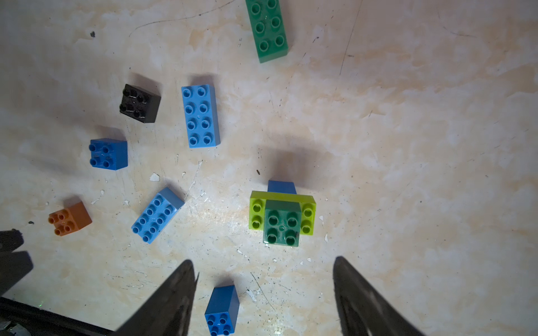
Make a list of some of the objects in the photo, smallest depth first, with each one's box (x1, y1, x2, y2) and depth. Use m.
green toy brick: [263, 200, 301, 247], 0.163 m
lime green toy brick: [249, 191, 316, 235], 0.182 m
lime green toy brick: [246, 0, 288, 63], 0.189 m
blue toy brick: [182, 85, 220, 148], 0.208 m
black toy brick: [119, 84, 161, 123], 0.213 m
blue toy brick: [267, 180, 297, 195], 0.224 m
blue toy brick: [89, 138, 128, 170], 0.226 m
blue toy brick: [131, 187, 184, 244], 0.234 m
blue toy brick: [205, 285, 240, 336], 0.235 m
orange toy brick: [48, 202, 92, 236], 0.248 m

